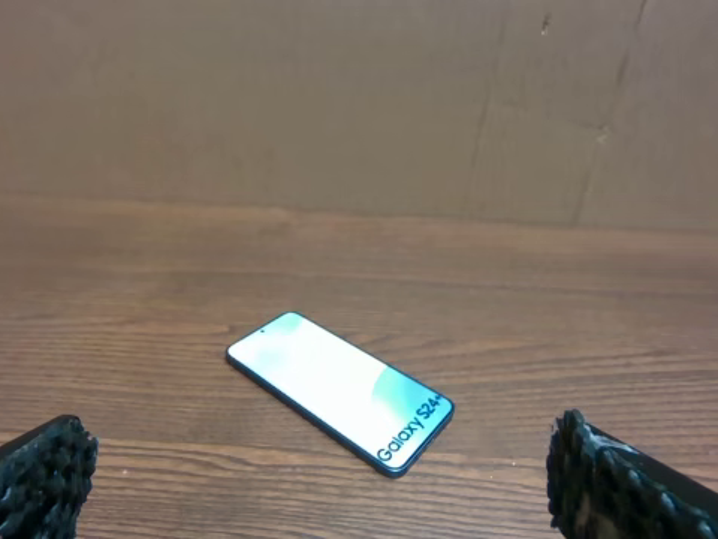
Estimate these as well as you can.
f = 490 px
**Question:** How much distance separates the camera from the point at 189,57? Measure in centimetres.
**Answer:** It's 52.9 cm away.

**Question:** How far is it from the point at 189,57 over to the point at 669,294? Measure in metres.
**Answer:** Best guess: 0.561 m.

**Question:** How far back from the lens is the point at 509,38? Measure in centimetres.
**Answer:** Around 54.1 cm.

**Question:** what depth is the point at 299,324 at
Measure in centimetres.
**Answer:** The camera is 39.8 cm from the point at 299,324.

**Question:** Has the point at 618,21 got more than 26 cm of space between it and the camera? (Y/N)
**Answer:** Y

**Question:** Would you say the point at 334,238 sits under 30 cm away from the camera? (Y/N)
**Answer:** N

